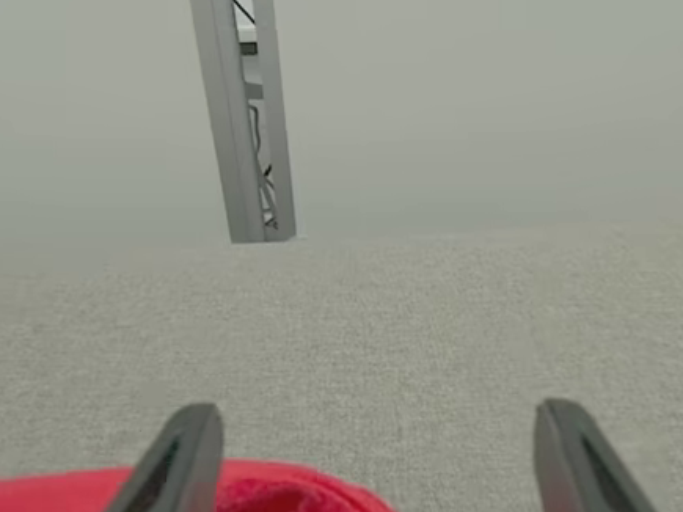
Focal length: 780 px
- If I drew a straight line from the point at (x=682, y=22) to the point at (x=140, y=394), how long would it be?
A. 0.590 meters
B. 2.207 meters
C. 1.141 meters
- A
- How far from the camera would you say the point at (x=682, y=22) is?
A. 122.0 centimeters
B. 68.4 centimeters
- B
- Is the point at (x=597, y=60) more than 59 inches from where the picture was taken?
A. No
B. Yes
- A
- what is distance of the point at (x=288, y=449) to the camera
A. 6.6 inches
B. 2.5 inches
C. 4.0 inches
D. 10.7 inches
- D
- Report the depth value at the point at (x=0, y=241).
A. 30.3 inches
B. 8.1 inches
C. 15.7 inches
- A
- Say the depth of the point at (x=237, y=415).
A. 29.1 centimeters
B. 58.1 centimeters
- A
